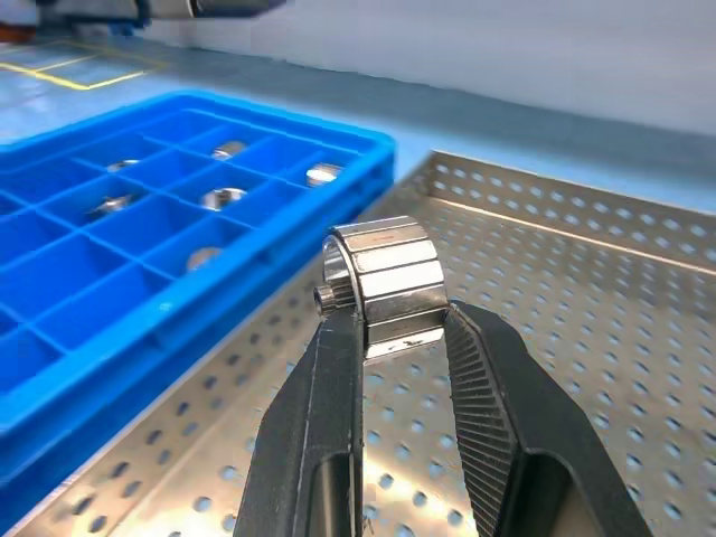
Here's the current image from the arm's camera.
The point at 248,379 is at a depth of 9in.
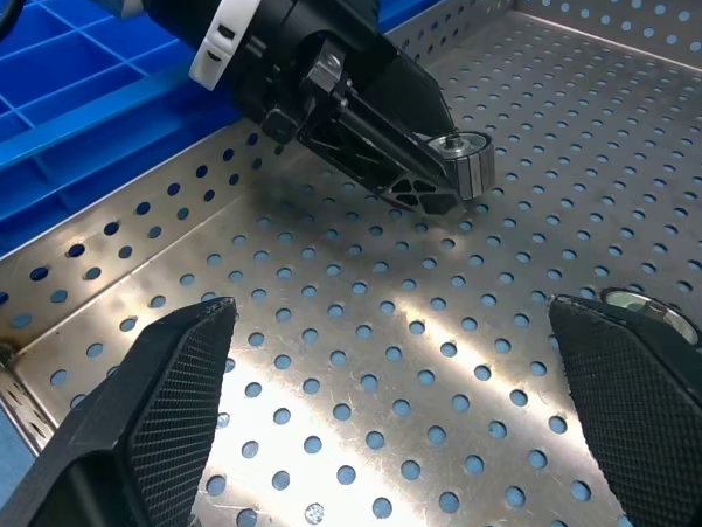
The point at 592,445 is at a depth of 3in.
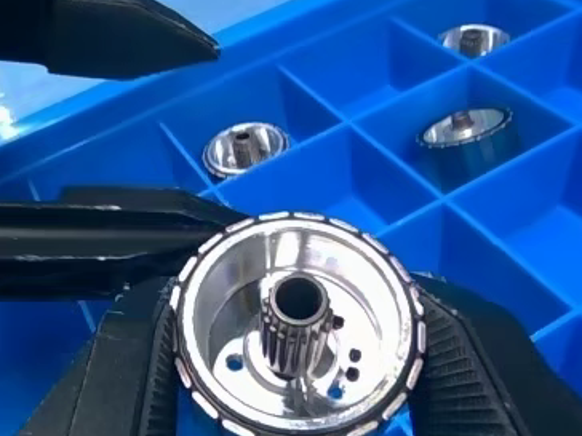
The point at 293,96 is at a depth of 9in.
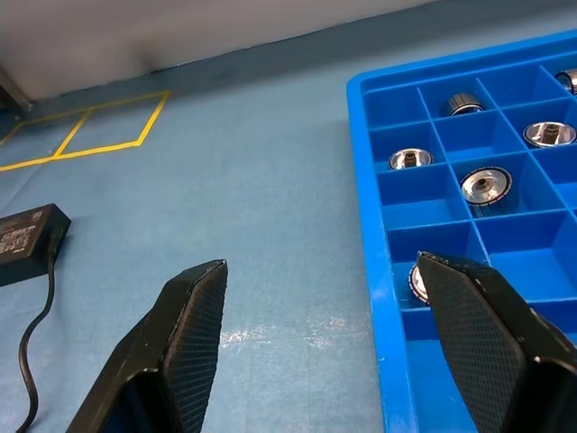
The point at 444,315 is at a depth of 4in.
